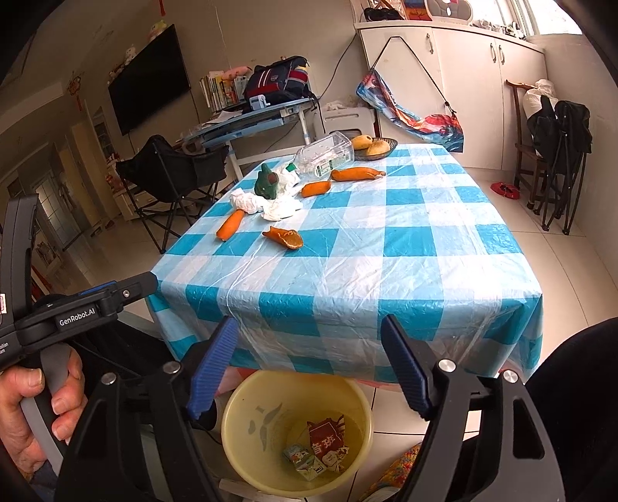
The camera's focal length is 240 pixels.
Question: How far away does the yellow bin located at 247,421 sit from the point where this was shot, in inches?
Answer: The depth is 12.7 inches.

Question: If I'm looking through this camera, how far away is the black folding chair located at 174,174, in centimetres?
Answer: The black folding chair located at 174,174 sits about 96.3 centimetres away.

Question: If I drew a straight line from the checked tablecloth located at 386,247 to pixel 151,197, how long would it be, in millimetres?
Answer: Roughly 2269 millimetres.

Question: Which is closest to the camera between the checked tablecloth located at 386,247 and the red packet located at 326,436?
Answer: The closer one is the checked tablecloth.

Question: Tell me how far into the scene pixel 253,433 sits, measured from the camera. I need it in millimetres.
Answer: It's 327 millimetres away.

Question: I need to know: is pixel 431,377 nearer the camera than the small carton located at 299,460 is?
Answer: yep

